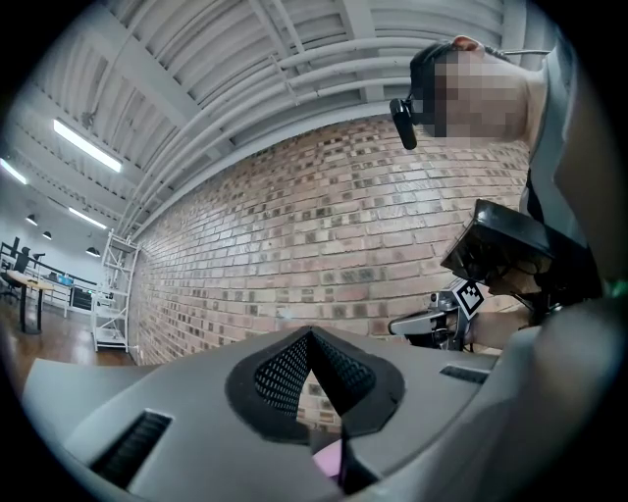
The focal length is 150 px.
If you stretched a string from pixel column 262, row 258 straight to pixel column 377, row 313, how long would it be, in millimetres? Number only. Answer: 541
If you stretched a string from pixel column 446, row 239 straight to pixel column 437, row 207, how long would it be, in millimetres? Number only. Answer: 145
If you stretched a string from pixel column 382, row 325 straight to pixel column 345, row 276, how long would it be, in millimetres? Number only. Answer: 213
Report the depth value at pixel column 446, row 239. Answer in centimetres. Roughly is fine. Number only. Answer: 45
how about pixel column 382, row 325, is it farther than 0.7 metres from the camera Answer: no
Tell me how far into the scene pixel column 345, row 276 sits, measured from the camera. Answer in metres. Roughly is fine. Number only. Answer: 0.53
